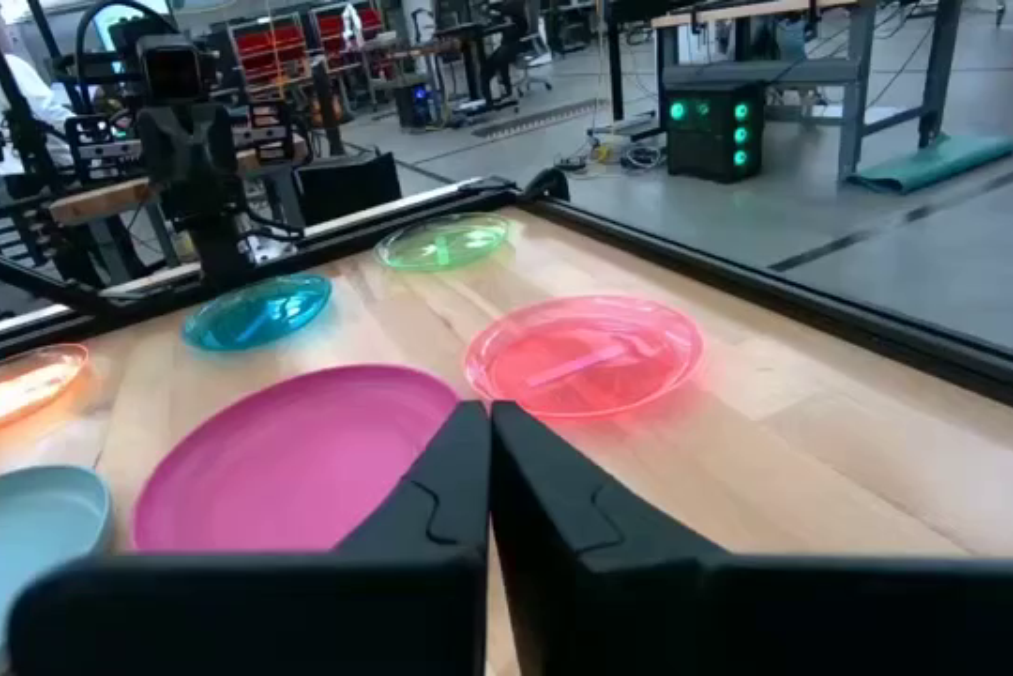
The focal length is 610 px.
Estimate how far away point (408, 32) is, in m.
4.867
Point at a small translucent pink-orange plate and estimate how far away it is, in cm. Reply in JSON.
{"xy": [15, 385], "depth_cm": 58.8}
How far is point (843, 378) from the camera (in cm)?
33.3
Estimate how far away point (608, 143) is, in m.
3.764
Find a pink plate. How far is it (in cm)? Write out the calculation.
Location: (582, 355)
Opposite edges: (465, 364), (699, 350)
Apparent size = √((699 − 465)² + (364 − 350)²) = 234 px
Physical size ≈ 15.1 cm
Depth = focal length × physical size ÷ apparent size = 610 × 15.1 ÷ 234 = 39.4 cm
